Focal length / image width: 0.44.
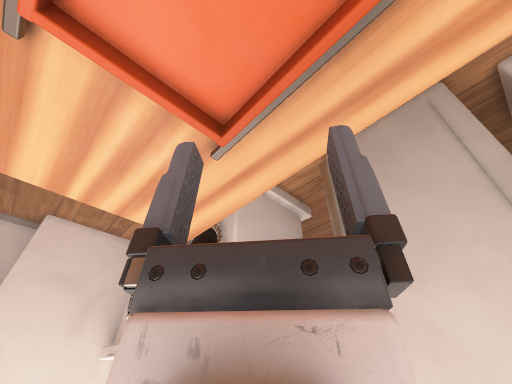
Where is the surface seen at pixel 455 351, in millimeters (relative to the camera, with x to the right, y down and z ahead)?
(543, 434, 647)

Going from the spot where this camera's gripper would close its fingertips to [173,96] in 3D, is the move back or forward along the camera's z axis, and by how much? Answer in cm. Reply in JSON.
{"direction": "forward", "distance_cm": 4.4}

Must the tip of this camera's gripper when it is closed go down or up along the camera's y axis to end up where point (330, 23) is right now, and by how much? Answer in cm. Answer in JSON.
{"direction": "up", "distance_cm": 7.1}

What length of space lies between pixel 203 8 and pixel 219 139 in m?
0.084

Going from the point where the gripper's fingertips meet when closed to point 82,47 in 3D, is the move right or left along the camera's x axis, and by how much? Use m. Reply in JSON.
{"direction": "left", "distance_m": 0.105}

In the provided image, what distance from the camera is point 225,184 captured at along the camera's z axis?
30.4 centimetres

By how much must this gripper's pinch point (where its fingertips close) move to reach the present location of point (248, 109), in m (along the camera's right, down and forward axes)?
(-0.008, -0.035, 0.045)

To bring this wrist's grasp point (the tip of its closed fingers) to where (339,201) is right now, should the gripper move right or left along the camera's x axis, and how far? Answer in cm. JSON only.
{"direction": "right", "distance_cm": 3.4}

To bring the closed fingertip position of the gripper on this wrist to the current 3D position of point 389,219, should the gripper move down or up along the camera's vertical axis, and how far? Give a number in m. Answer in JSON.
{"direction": "down", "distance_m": 0.034}

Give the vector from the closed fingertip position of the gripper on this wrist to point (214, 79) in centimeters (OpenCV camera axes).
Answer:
(-3.3, -5.6, 4.2)

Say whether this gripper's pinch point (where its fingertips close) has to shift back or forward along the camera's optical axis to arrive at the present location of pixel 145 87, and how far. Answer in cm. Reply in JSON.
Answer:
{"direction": "forward", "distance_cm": 3.1}

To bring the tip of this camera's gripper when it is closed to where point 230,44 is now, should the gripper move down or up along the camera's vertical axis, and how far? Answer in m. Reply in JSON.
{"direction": "up", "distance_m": 0.070}

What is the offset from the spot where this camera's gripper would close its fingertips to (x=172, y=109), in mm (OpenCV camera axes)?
(-63, -35, 43)

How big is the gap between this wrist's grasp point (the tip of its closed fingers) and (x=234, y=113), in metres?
0.077

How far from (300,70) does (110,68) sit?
11.9 centimetres

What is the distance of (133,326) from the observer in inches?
2.41

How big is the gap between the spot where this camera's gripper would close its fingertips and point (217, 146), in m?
0.128

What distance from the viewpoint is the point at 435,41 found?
6.86 inches

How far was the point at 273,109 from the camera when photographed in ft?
0.676

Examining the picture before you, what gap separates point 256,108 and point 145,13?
8.5 cm
